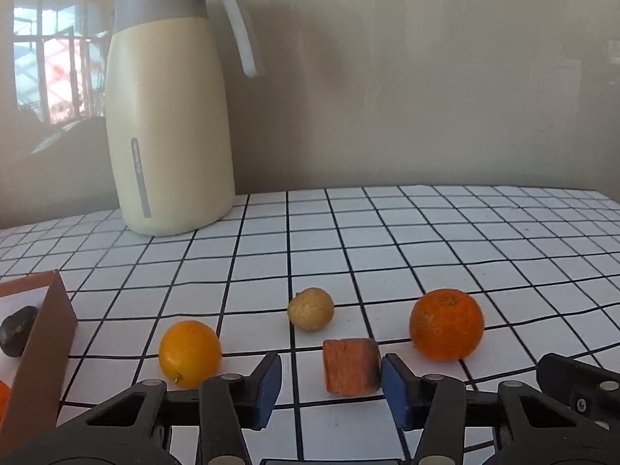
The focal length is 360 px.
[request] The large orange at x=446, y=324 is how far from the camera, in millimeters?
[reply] Approx. 181 mm.
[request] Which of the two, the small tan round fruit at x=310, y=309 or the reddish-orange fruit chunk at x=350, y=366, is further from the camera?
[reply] The small tan round fruit.
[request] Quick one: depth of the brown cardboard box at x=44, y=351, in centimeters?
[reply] Approx. 15.6 cm.
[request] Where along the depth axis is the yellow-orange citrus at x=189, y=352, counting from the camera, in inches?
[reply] Approx. 6.6 in.
